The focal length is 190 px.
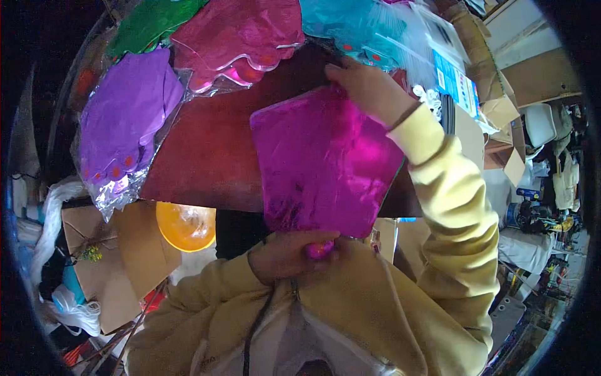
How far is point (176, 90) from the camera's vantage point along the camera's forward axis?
224 millimetres

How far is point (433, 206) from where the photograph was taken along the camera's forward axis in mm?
190

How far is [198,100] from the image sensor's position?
24.5cm

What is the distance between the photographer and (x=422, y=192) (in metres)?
0.209

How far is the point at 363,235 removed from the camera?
0.911ft

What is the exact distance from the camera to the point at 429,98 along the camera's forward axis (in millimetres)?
300

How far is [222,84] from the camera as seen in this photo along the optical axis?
244mm

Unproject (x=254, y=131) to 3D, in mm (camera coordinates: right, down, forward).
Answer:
(-66, -76, 256)

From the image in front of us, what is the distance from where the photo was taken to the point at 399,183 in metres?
0.293

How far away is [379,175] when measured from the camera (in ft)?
0.941
